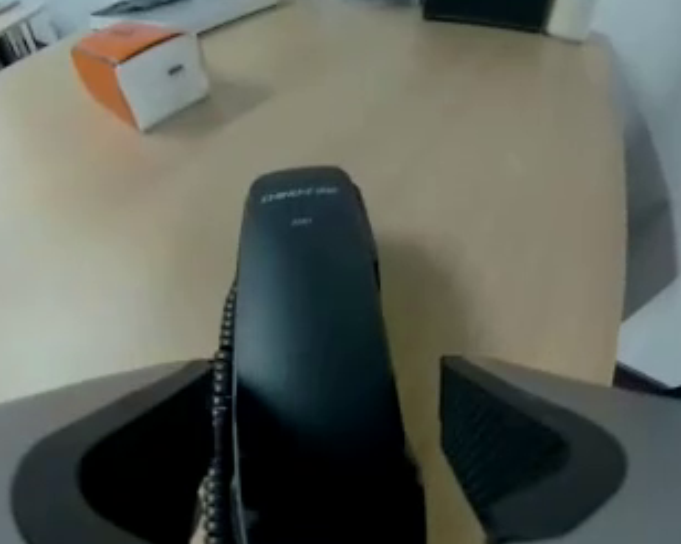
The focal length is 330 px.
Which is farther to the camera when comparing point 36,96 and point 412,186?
point 36,96

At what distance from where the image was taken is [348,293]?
99 mm

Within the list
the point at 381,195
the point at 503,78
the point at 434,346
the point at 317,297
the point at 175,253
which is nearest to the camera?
the point at 317,297

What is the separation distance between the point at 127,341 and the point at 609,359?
0.242m

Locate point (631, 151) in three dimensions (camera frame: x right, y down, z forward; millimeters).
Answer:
(656, -238, 578)

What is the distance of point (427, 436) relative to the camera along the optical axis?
5.25 inches

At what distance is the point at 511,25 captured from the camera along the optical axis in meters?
0.409

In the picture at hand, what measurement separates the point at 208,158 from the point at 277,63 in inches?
7.19

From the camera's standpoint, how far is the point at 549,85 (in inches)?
12.37

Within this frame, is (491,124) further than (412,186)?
Yes

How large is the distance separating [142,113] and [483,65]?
0.382 metres

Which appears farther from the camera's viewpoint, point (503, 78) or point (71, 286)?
point (503, 78)

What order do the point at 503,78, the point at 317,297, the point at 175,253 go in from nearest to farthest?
the point at 317,297 < the point at 175,253 < the point at 503,78

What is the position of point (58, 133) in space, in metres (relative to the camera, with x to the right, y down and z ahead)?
(-0.292, -0.130, 0.258)

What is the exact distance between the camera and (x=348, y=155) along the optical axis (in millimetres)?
230

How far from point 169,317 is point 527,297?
0.609 ft

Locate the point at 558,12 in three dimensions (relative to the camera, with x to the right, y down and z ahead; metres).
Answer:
(0.356, -0.394, 0.374)

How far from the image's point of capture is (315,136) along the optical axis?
244mm

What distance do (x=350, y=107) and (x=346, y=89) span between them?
0.037m

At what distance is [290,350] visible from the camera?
9.1cm

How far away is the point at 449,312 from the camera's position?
0.537 ft

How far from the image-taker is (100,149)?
241 millimetres

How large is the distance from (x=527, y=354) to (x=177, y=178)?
0.242 meters
